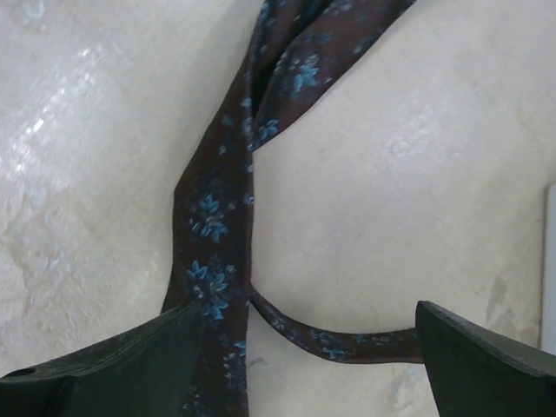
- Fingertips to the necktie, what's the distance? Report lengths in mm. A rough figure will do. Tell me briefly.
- Measured from the fingertips, the necktie is 139 mm away.
